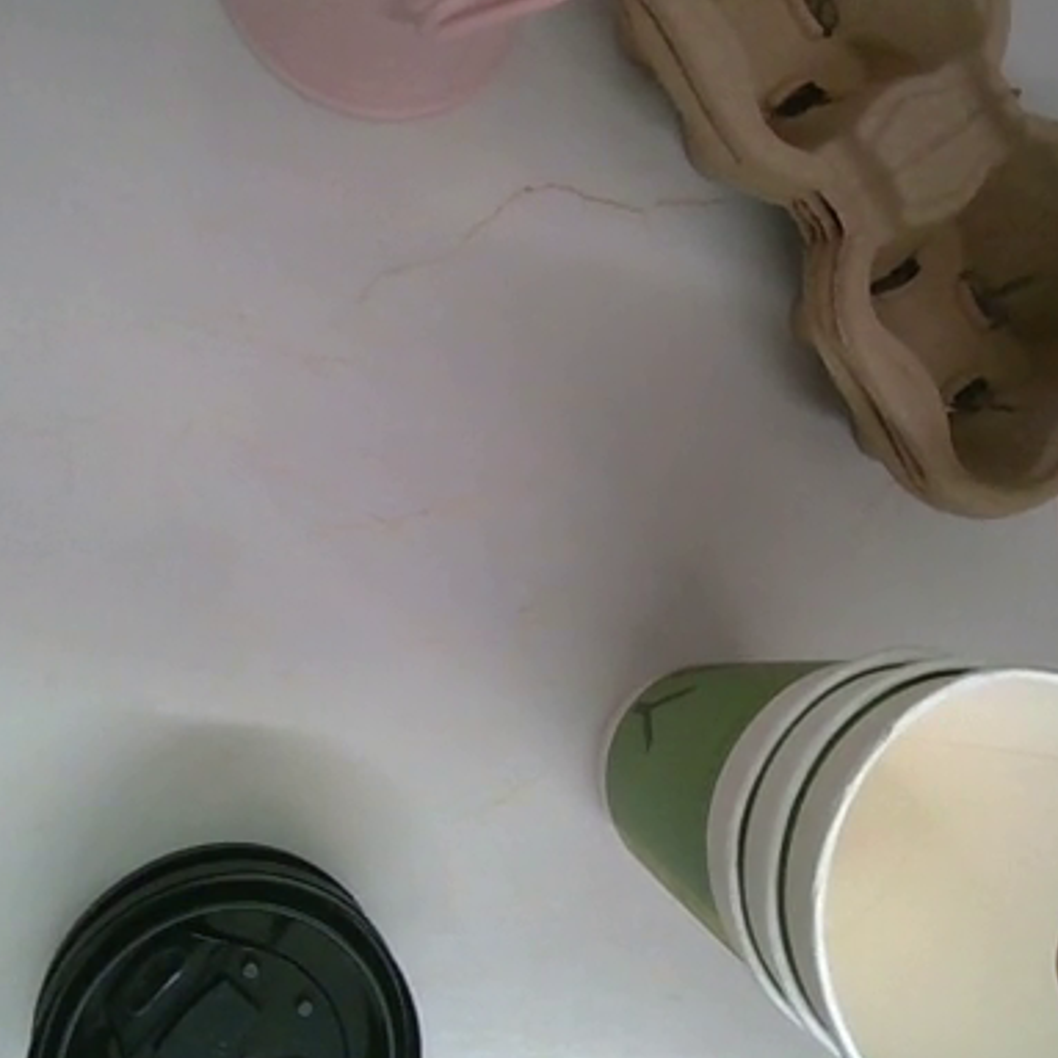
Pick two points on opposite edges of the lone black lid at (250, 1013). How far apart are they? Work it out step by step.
Actual size ≈ 8.7 cm
Edge pixels: (37, 1013), (412, 1013)
Size in pixels = 412 - 37 = 375 px
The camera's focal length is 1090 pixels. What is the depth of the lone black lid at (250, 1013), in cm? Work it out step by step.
Depth = focal length × actual size / size in pixels = 1090 × 8.7 / 375 = 25.3 cm
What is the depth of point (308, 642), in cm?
30.9
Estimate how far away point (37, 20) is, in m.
0.295
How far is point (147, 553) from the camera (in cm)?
29.8
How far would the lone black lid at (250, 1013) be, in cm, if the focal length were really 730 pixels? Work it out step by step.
Depth = focal length × actual size / size in pixels = 730 × 8.7 / 375 = 16.9 cm
